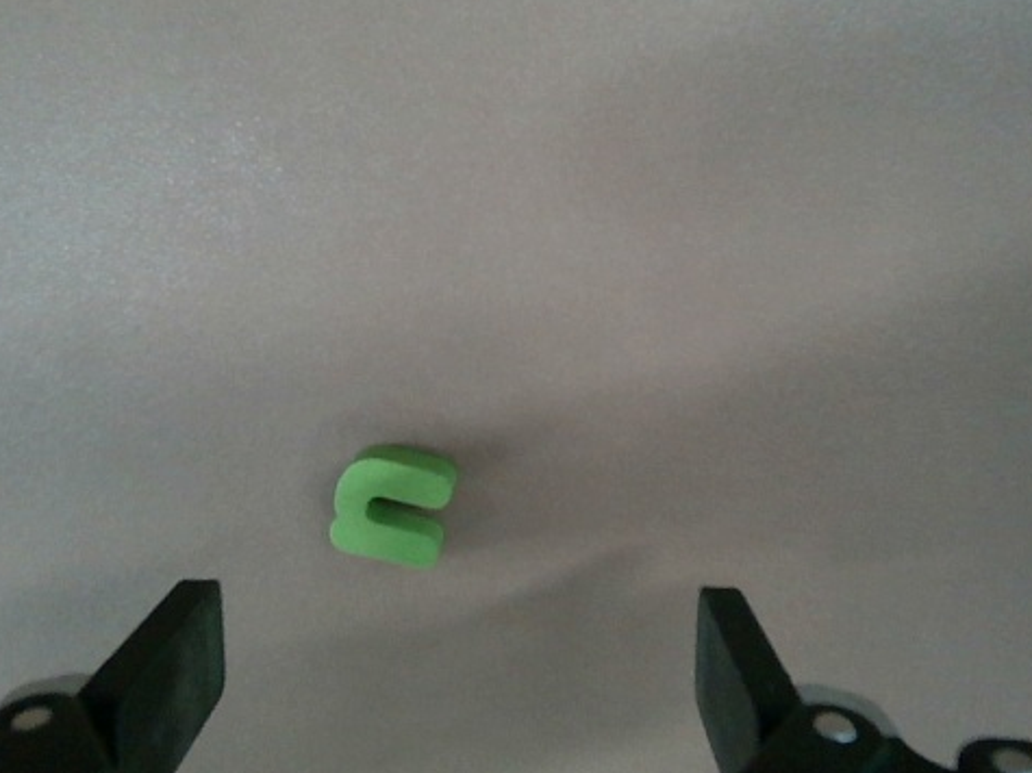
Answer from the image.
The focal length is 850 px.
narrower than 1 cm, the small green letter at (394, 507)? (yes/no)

No.

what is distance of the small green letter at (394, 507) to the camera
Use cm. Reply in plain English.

Estimated at 18.5 cm.

